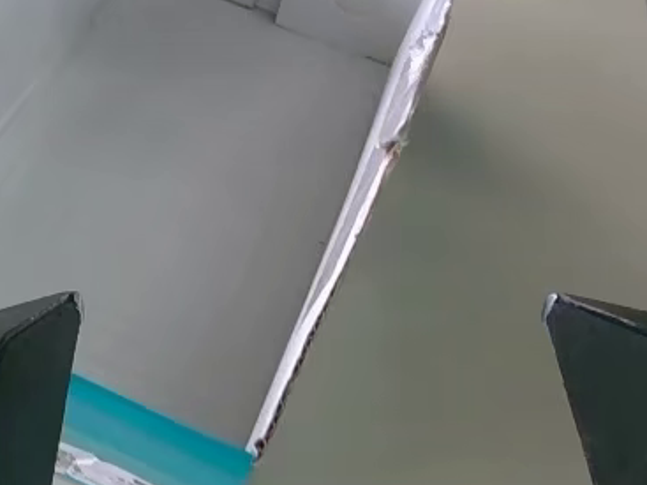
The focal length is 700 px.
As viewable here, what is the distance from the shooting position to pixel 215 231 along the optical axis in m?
0.232

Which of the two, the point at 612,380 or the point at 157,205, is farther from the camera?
the point at 157,205

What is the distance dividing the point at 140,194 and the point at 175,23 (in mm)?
87

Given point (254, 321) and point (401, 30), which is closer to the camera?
point (254, 321)

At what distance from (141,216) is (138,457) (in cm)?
11.1

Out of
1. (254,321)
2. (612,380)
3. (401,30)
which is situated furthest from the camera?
(401,30)

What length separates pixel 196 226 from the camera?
231mm

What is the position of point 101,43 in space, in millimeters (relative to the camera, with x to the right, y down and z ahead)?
(-87, -78, 269)

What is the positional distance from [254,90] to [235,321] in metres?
0.100

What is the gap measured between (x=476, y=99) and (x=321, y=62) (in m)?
0.065

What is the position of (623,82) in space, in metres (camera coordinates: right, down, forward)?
(0.132, -0.071, 0.324)

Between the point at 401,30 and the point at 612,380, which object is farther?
the point at 401,30

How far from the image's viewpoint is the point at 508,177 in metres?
0.276

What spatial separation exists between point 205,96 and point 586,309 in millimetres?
197

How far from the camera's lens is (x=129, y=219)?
0.226m

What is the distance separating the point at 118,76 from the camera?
26.1cm

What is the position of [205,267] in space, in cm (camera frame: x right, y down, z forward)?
(-3.8, 0.8, 22.3)

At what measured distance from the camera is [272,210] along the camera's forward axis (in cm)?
24.2

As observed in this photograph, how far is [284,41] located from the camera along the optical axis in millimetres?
288

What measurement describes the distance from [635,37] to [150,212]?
248mm

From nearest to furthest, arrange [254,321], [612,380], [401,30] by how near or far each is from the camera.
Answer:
1. [612,380]
2. [254,321]
3. [401,30]

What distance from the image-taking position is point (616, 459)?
0.284 ft

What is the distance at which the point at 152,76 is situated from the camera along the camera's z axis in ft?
0.865
